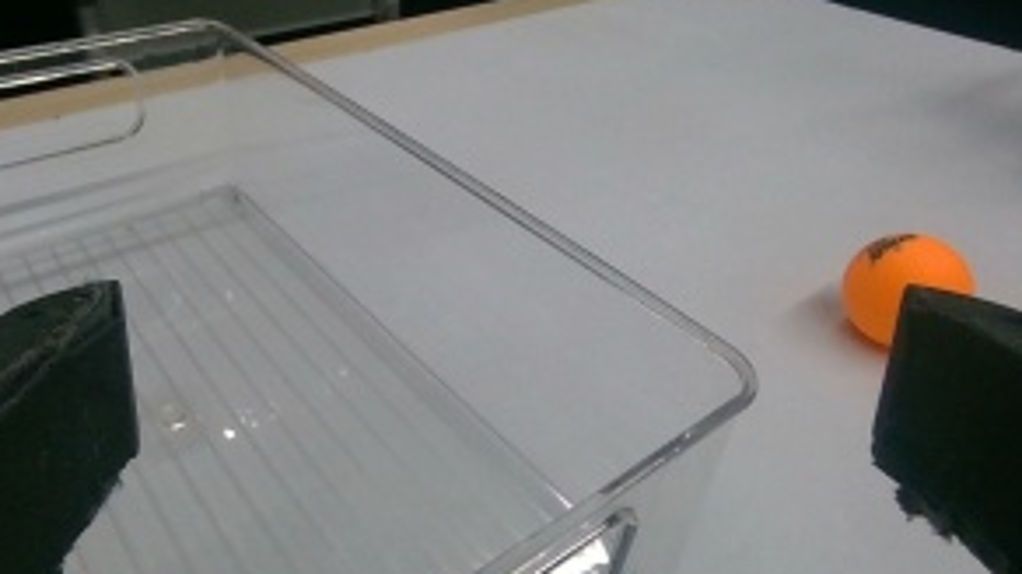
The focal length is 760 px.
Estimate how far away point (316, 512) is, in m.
0.212
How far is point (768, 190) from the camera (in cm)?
37.8
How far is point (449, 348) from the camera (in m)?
0.259
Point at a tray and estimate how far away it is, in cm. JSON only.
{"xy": [435, 407], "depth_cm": 24.6}
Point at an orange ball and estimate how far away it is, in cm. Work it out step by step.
Position in the image: (904, 260)
Endpoints: (849, 312), (950, 249)
Apparent size = sqrt((950 - 849)^2 + (312 - 249)^2) = 119 px
Actual size ≈ 4.0 cm
Depth = focal length * actual size / apparent size = 760 * 4.0 / 119 = 25.5 cm
